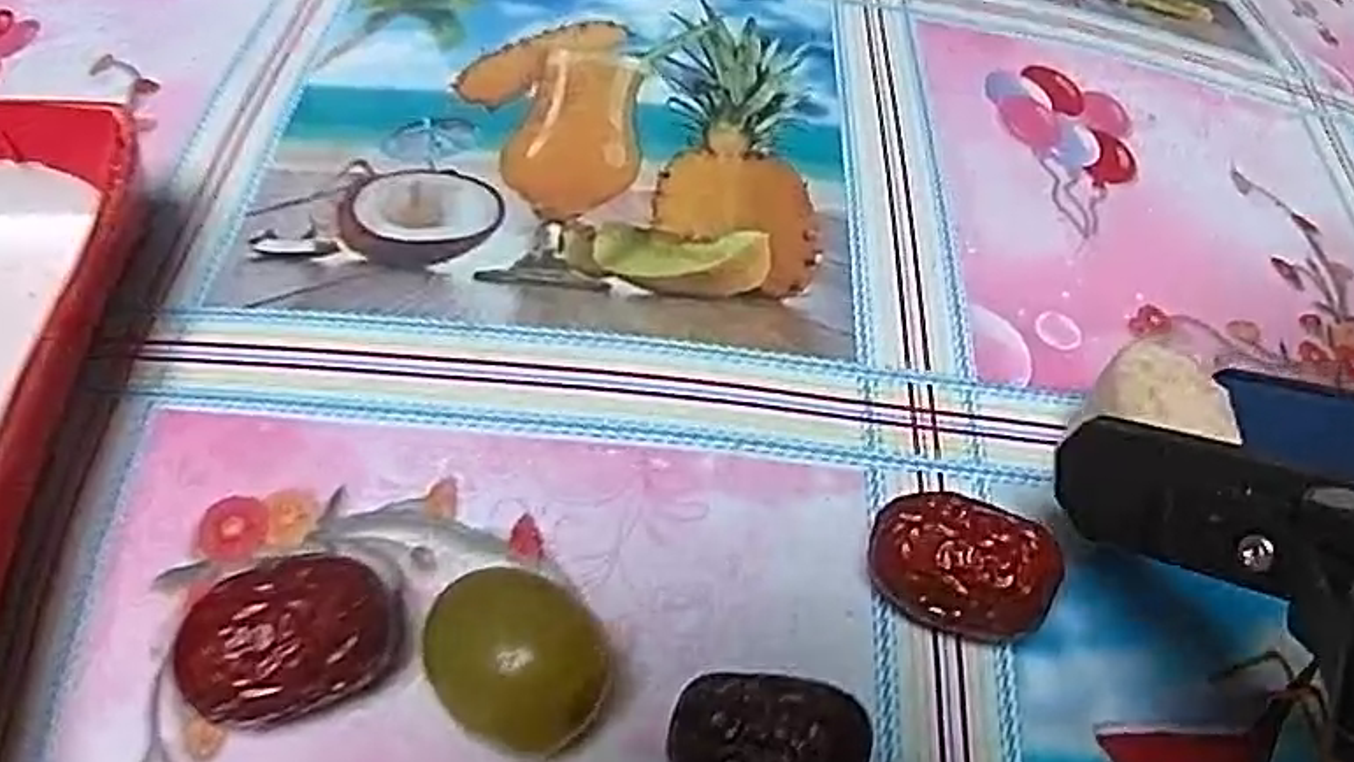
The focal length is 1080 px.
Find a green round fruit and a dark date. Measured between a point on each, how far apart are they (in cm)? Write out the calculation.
Green round fruit: at (518, 657), depth ≈ 13.6 cm
Dark date: at (763, 745), depth ≈ 13.9 cm
Offset in the image plane ≈ 3.3 cm
Depth offset = 13.9 - 13.6 = 0.3 cm
Distance = √(offset in the image plane² + depth offset²) = √(3.3² + 0.3²) = 3.3 cm
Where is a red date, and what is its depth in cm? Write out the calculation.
Location: (977, 569)
Opposite edges: (872, 531), (1052, 601)
Size in the image = √((1052 - 872)² + (601 - 531)²) = 193 px
True size ≈ 2.9 cm
Distance = focal length × true size / size in the image = 1080 × 2.9 / 193 = 16.2 cm
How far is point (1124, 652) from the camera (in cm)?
17.1
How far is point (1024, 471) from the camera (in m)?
0.189
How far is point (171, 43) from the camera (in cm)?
22.6
